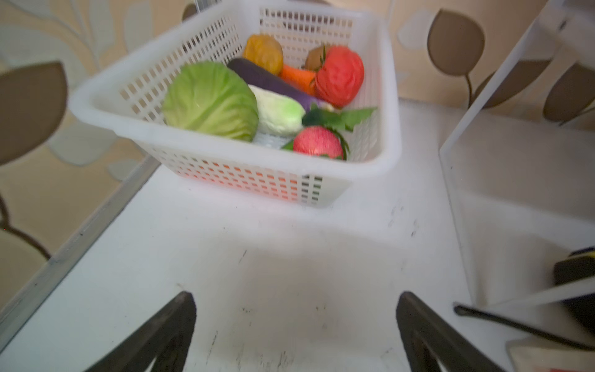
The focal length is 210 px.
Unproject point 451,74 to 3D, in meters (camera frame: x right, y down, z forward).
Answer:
(0.280, -0.189, 0.375)

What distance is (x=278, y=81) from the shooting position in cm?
30.7

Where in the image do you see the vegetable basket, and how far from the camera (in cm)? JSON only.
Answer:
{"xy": [391, 96], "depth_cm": 18.9}

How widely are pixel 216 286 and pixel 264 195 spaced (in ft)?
0.312

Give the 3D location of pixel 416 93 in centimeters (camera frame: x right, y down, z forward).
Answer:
(23.6, -17.0, 40.9)

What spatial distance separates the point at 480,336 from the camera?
0.173 meters

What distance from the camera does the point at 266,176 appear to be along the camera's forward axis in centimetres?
18.2

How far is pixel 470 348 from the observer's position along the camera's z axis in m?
0.063

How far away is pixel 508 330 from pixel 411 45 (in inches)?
15.38

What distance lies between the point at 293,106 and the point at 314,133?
0.201 feet

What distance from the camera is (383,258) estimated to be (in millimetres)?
208

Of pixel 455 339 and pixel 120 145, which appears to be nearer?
pixel 455 339

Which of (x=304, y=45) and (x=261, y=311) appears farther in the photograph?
(x=304, y=45)

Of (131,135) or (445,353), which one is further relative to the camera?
(131,135)

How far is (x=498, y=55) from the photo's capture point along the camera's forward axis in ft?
1.130

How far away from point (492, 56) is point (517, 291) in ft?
1.160

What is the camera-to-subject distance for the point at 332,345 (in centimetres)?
16.5

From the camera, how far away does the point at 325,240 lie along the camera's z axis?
21.6 cm
